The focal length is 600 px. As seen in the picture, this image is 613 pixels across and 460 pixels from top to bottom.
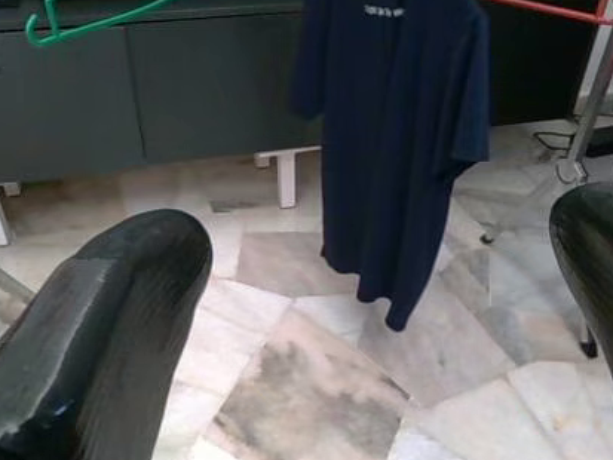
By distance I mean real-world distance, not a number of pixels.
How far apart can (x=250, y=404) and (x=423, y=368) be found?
34.1cm

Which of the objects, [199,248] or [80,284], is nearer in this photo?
[80,284]

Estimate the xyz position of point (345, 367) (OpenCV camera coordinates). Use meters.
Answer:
(0.074, 0.266, 1.143)

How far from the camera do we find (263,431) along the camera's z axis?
3.349 ft

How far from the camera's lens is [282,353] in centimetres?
116.8

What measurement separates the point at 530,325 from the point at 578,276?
124.4cm

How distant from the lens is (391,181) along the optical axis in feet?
3.182

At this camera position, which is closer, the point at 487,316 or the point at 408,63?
the point at 408,63

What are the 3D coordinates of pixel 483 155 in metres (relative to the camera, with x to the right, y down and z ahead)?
(0.238, -0.100, 0.812)

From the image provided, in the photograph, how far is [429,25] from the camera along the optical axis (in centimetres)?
83.5

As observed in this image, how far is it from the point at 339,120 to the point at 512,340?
1.902 ft

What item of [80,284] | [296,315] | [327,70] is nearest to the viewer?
[80,284]

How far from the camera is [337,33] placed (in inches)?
37.73

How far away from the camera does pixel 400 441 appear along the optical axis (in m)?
1.010

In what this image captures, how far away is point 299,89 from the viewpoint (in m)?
1.056

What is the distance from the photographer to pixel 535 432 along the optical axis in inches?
40.58

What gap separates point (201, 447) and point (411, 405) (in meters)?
0.382

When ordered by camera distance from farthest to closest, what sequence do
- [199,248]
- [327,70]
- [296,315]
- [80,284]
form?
[296,315] → [327,70] → [199,248] → [80,284]

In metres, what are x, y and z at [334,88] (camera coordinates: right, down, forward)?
(0.046, -0.233, 1.002)

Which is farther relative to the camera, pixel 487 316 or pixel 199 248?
pixel 487 316

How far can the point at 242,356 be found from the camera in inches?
45.63

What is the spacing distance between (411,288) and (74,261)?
3.230 ft

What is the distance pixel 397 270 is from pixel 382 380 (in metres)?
0.221
